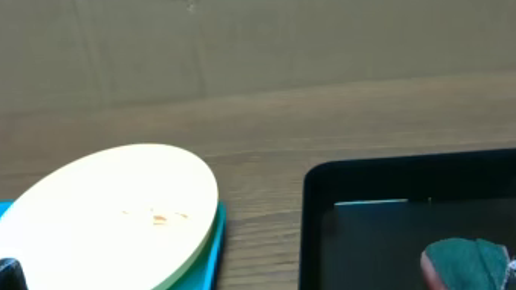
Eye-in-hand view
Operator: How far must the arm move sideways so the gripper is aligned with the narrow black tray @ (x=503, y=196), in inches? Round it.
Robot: 7 to the right
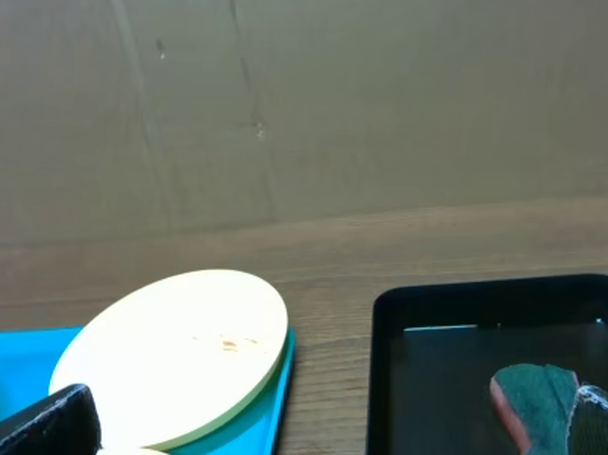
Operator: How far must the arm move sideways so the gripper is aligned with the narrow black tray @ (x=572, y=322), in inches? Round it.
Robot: 7 to the right
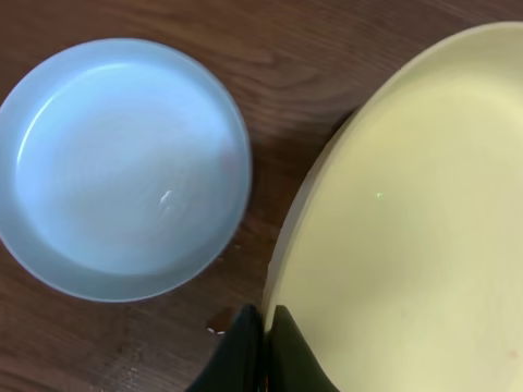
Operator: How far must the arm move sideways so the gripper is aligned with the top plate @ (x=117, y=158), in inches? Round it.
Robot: 4 to the left
